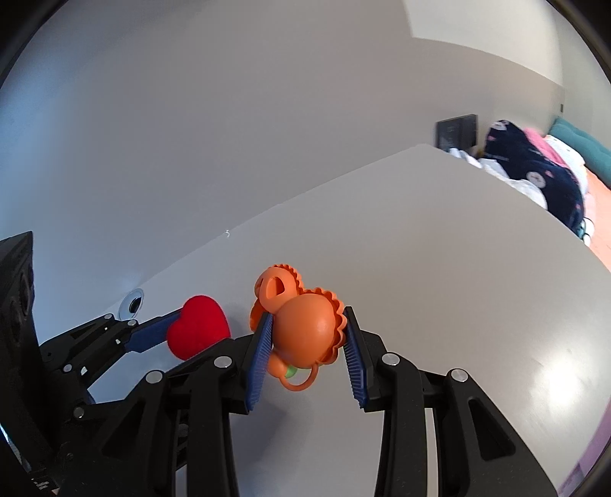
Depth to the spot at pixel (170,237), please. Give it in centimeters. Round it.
28 centimeters

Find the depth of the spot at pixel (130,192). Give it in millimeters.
220 millimeters

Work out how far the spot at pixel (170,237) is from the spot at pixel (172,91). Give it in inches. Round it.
8 inches

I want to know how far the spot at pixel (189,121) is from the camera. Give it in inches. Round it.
8 inches

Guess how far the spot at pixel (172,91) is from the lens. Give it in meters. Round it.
0.17 meters

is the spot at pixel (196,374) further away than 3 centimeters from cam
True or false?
true

